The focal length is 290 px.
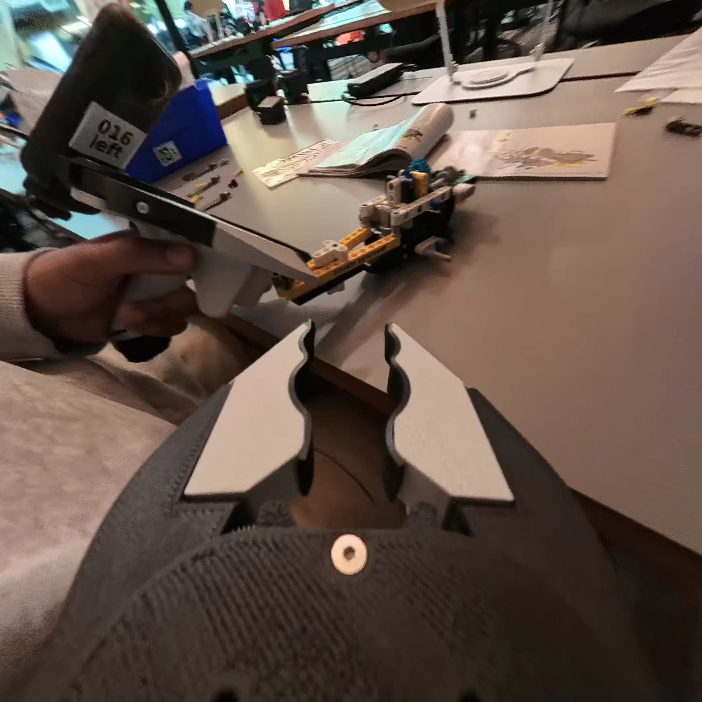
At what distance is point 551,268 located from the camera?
0.215 m

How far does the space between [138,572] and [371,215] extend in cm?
24.2

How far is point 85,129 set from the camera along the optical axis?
0.173 meters

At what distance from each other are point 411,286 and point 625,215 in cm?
17.7

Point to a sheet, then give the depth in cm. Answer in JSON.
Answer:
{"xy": [539, 152], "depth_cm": 32.0}

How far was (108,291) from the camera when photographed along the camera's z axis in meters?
0.192

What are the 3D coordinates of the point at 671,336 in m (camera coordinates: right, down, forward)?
(0.179, -0.008, 0.165)

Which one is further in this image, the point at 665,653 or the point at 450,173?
the point at 450,173

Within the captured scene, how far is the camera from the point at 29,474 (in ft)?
0.424

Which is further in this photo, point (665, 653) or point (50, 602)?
point (665, 653)

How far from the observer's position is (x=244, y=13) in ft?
11.378

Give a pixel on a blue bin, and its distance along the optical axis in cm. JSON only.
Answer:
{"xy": [182, 129], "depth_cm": 56.6}

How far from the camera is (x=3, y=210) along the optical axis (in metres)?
1.559

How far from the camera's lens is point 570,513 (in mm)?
60

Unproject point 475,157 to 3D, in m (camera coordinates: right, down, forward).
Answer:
(0.145, -0.226, 0.344)

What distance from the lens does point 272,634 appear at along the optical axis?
0.041 meters

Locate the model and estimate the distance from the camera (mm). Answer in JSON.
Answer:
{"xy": [414, 212], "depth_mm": 219}

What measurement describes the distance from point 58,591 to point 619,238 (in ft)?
1.193

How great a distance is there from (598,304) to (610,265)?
1.64 inches

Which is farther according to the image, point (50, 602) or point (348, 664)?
point (50, 602)
